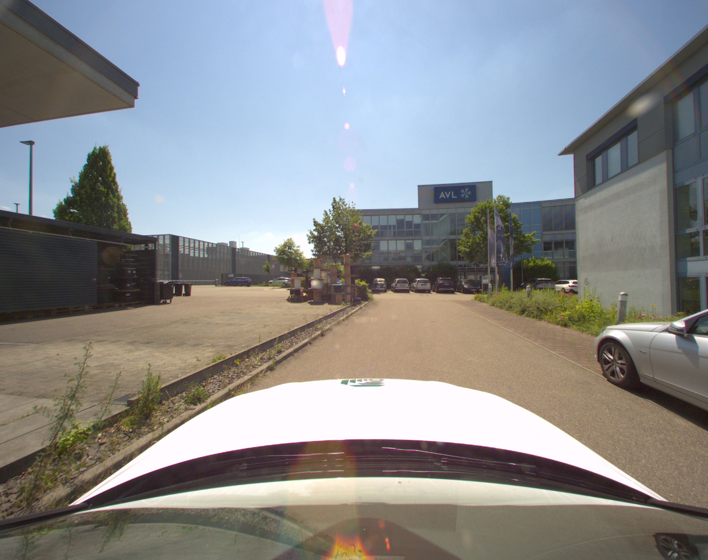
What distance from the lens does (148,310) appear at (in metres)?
12.4

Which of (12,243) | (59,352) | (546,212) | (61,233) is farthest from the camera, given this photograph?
(546,212)

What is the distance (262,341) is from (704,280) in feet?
45.6

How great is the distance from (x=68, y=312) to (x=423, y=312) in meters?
14.9

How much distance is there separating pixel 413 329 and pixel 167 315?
32.2ft

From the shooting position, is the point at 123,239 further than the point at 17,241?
Yes

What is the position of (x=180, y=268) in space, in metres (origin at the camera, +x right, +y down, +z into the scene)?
(-32.94, -1.81, 48.88)

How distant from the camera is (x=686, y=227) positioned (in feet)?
32.0

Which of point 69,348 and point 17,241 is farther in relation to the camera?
point 17,241

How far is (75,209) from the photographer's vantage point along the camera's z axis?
50.1 ft

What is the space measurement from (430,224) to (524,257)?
13.1m

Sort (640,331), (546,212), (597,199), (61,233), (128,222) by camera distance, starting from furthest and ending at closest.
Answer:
(546,212) → (128,222) → (597,199) → (61,233) → (640,331)

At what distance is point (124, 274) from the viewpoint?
13.2 m

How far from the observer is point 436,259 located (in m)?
39.4

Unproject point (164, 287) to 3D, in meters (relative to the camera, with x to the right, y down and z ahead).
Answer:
(-10.65, 0.49, 14.49)

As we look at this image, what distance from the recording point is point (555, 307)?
9.70 meters

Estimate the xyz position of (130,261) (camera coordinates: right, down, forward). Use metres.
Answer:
(-11.49, -0.85, 13.33)

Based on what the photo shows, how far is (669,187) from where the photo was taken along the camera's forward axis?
388 inches

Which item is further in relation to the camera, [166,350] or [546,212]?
[546,212]

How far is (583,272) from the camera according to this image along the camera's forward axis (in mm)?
14988

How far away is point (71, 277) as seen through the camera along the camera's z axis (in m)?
10.6

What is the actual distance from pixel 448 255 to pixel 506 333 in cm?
3152

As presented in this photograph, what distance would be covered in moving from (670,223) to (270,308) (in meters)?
16.7
